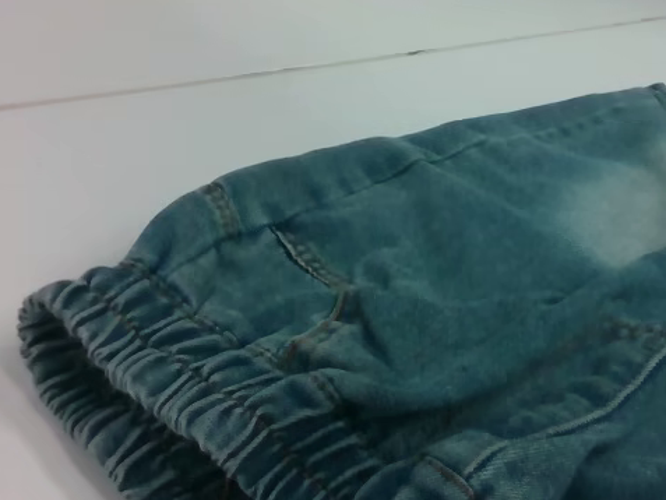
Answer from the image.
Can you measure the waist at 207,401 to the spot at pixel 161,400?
About 1.5 cm.

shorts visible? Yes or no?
Yes.

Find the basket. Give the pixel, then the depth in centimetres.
Basket not visible.

